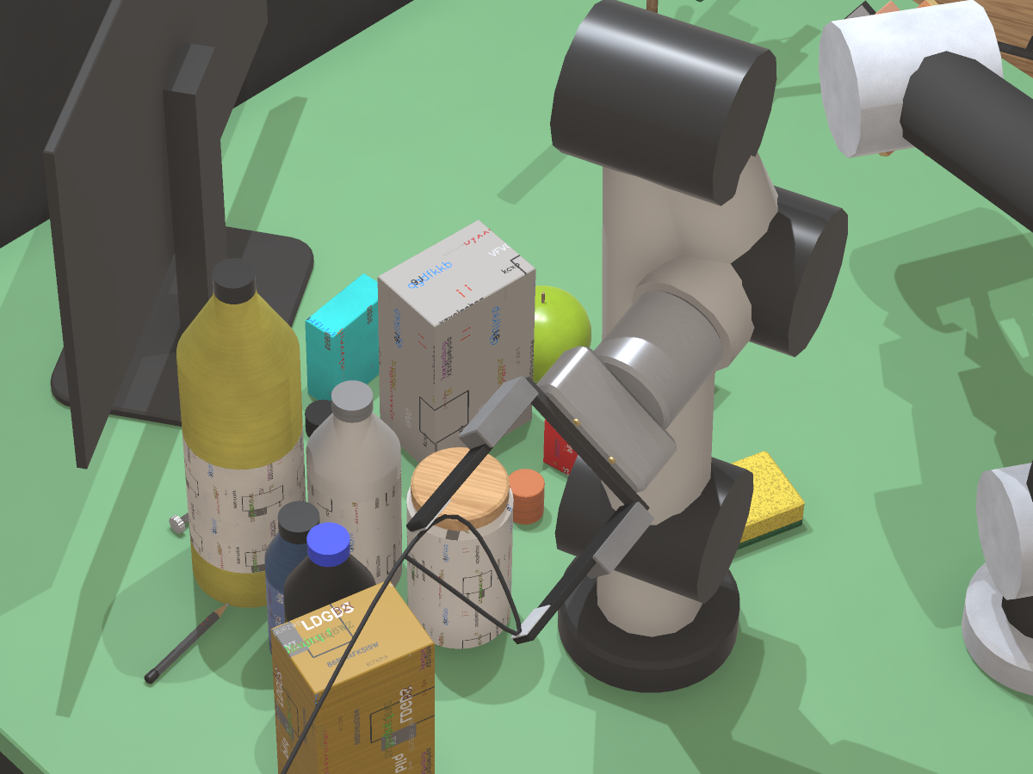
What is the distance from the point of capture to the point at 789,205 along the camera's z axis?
2.37 metres

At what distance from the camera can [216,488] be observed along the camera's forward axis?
2.65 metres

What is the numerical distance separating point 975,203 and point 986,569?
43.6 cm

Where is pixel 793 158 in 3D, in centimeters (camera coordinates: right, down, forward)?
(23.4, -19.4, 308.7)

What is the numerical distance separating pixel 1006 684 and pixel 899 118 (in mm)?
453

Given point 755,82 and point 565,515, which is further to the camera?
point 565,515

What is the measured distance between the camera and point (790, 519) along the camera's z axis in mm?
2790

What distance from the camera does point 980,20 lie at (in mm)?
2530

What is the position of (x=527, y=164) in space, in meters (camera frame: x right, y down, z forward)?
(0.009, -0.188, 3.077)

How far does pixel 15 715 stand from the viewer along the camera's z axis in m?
2.67

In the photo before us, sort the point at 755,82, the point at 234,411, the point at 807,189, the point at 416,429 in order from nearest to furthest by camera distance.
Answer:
the point at 755,82
the point at 234,411
the point at 416,429
the point at 807,189

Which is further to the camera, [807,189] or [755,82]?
[807,189]

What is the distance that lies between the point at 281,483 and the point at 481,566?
0.16 metres

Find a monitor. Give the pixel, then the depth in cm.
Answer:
[151, 205], 274.8 cm

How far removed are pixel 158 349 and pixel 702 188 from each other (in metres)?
0.75

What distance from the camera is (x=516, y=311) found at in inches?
109.02

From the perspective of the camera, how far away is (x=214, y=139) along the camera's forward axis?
2.80 m

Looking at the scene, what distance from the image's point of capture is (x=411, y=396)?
2794 millimetres
